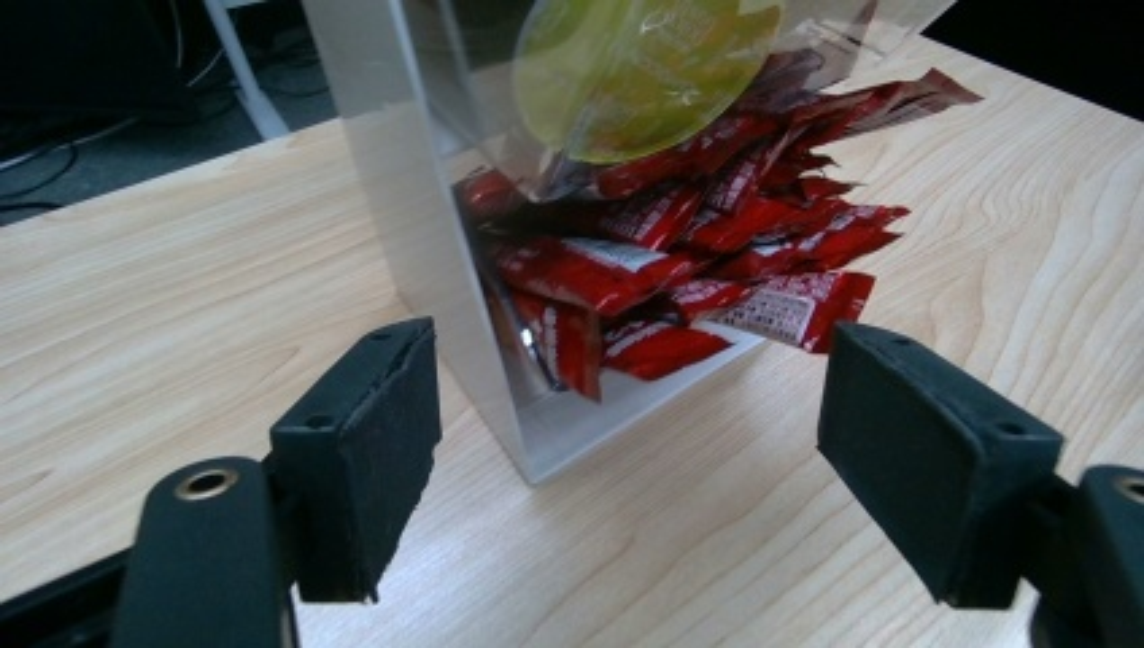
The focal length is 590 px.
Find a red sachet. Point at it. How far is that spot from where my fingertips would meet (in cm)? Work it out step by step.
Where the fingertips would meet: at (622, 363), depth ≈ 11.4 cm
Red sachet: at (648, 346), depth ≈ 14.8 cm
Ahead = object depth - fingertip depth = 14.8 - 11.4 = 3.4 cm
Right of the fingertips ≈ 1.0 cm
Down from the fingertips ≈ -0.2 cm
Straight-line distance = √(ahead² + right² + down²) = √(3.4² + 1.0² + (-0.2)²) = 3.5 cm
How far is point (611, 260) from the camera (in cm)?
13.8
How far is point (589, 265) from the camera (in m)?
0.139
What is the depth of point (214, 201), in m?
0.332
